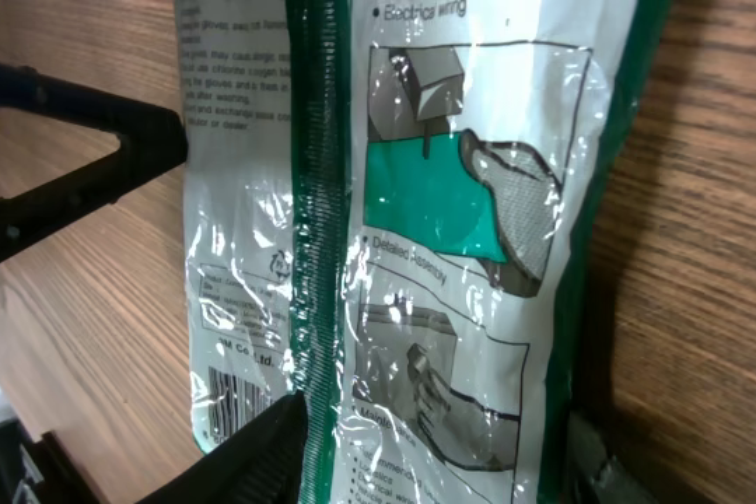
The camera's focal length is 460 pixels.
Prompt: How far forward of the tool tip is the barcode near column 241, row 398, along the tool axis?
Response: ~4.0 cm

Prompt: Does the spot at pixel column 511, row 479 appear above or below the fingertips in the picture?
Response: below

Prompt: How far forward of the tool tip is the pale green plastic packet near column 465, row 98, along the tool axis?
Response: ~1.0 cm

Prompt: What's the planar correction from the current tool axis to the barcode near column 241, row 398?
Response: 6.1 cm to the left / 3.2 cm down

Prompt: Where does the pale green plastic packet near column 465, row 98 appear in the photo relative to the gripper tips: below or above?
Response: above

